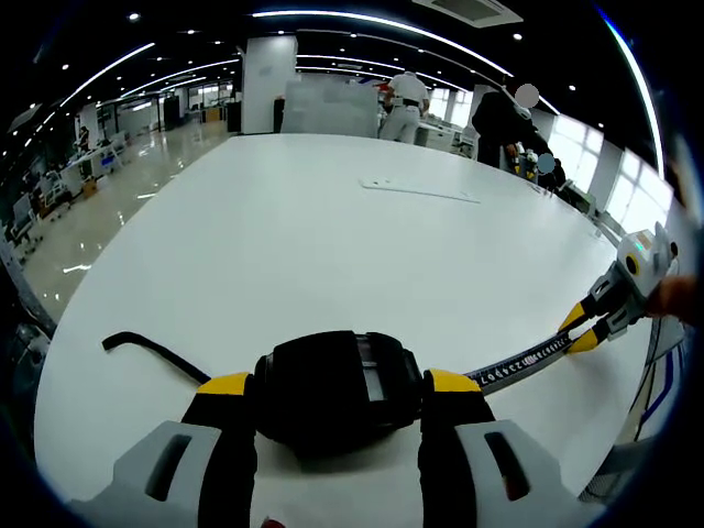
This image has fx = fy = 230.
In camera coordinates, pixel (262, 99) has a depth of 370 cm.
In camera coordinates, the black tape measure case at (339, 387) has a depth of 7 cm.
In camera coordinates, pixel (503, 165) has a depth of 110 cm.
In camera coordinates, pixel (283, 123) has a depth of 87 cm.
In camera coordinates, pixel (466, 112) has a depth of 470 cm.
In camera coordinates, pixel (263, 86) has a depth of 351 cm.
